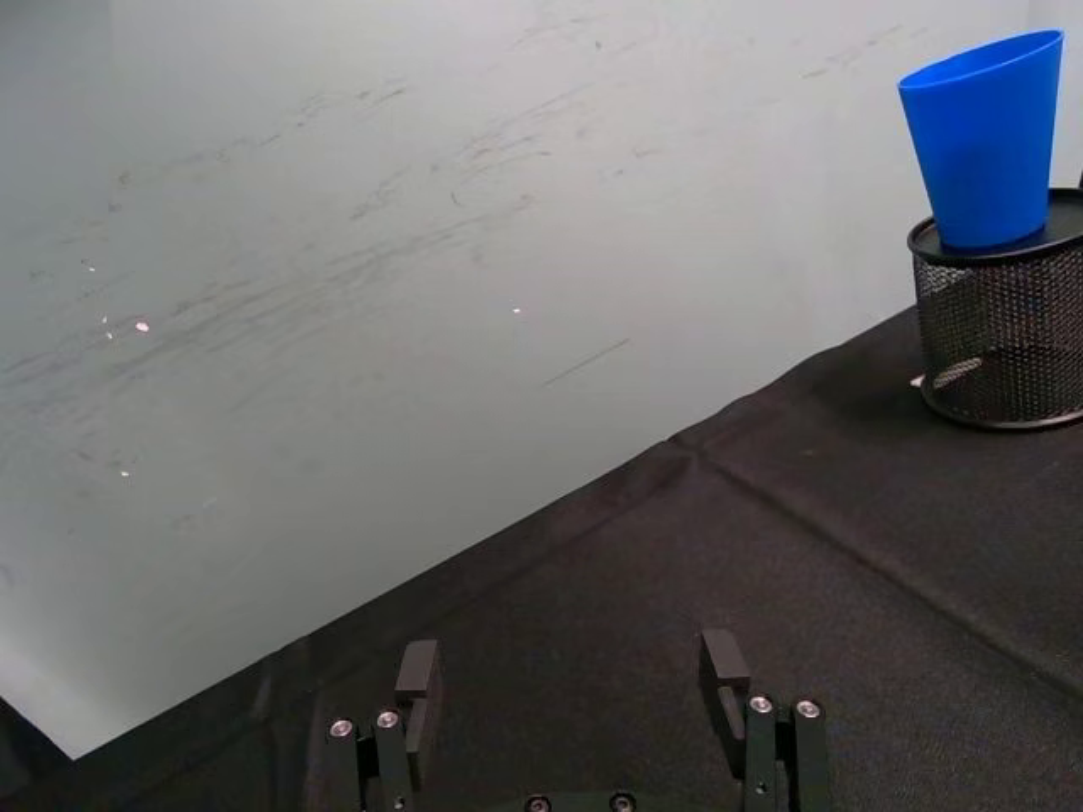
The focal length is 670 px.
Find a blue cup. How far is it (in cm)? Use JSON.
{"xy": [978, 109], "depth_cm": 28.3}
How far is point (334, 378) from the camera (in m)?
0.649
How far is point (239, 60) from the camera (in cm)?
55.1
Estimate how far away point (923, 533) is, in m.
0.298
